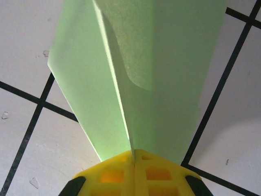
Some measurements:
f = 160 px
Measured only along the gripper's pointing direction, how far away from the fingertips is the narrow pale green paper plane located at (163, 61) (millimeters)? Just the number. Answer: 31
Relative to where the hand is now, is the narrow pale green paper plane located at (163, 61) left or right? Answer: right
